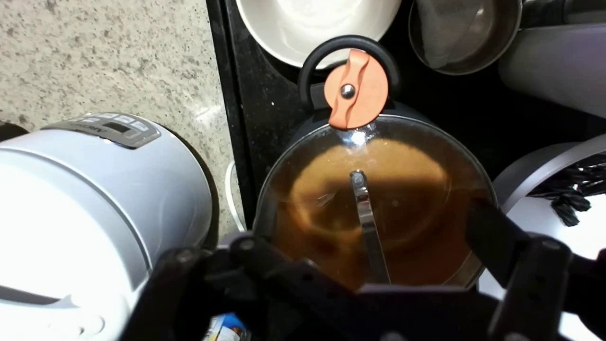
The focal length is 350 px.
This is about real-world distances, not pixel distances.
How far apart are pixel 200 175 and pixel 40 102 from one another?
10.84 inches

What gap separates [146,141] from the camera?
44.0cm

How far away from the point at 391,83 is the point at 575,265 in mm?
197

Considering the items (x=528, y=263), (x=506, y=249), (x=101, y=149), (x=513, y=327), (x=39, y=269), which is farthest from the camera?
(x=101, y=149)

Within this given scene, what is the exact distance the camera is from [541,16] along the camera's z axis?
1.242 ft

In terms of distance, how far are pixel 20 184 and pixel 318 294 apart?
1.114 feet

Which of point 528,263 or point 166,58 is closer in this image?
point 528,263

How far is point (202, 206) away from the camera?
1.683ft

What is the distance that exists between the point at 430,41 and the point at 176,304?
1.170ft

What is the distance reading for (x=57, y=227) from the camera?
0.316 metres

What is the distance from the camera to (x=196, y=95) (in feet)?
1.657

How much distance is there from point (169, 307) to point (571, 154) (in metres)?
0.369

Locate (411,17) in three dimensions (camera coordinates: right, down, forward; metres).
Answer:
(0.110, -0.160, 0.362)

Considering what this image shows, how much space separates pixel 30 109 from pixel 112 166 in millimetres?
294

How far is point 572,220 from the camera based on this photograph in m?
0.441

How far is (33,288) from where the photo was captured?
1.091 feet

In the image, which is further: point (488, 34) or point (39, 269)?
point (488, 34)

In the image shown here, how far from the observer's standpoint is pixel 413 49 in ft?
1.292

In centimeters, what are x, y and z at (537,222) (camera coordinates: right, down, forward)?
(31.0, 6.8, 46.5)

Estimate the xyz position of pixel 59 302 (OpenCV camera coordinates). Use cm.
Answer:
(-23.5, 12.5, 33.1)

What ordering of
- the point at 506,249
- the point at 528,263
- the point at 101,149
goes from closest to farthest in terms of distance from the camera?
the point at 528,263 → the point at 506,249 → the point at 101,149

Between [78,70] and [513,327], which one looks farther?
[78,70]

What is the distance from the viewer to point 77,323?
1.087ft
